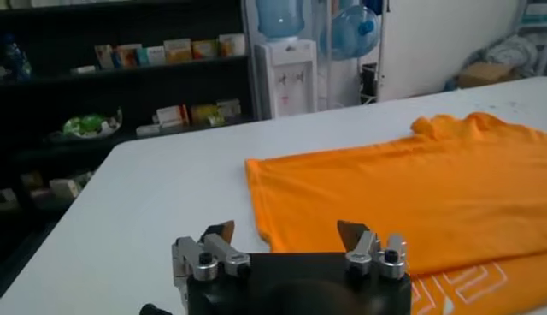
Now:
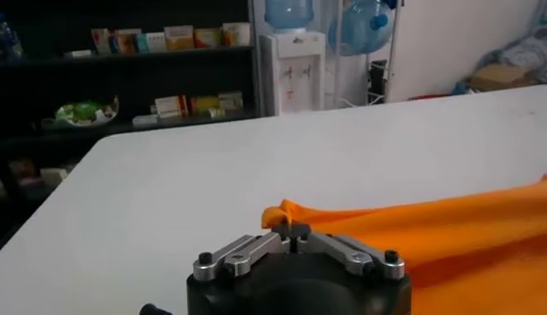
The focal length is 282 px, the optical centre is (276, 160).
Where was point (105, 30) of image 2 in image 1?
[108, 46]
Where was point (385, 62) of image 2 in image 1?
[374, 64]
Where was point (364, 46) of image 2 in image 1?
[354, 51]
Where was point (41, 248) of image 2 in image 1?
[82, 233]
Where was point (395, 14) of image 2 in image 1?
[381, 20]
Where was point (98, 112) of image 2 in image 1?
[104, 124]
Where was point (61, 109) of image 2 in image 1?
[69, 122]
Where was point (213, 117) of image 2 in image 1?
[213, 124]
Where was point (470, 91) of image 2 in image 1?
[458, 88]
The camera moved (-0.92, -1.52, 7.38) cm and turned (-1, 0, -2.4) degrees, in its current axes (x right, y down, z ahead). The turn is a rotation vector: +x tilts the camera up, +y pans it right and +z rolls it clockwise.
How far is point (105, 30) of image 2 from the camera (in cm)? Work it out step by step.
Same point in image 1: (108, 46)
Lens distortion: small
Corrected for the turn = (108, 46) rotated by (1, 0, 2.4) degrees = (112, 33)
Shift in x = 112 - 105 = 7 px, too small to triangulate
Estimated depth ~ 149.3 cm
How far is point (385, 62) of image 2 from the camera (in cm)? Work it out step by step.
Same point in image 1: (374, 64)
Lens distortion: small
Corrected for the turn = (374, 64) rotated by (1, 0, 2.4) degrees = (379, 63)
Shift in x = 379 - 385 = -6 px, too small to triangulate
Estimated depth ~ 183.0 cm
